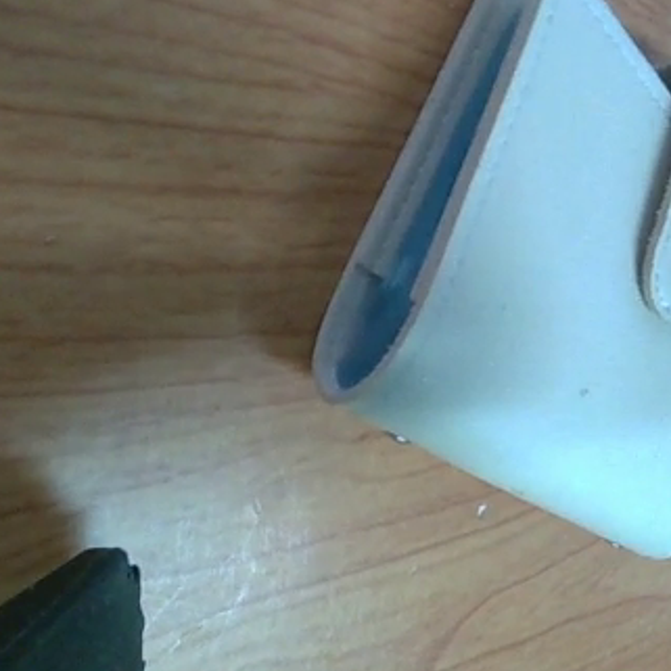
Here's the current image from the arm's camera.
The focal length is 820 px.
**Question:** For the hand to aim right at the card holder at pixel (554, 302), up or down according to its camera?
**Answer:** up

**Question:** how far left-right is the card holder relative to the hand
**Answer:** 2 cm to the right

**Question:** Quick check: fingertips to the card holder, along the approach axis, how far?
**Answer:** ~4 cm

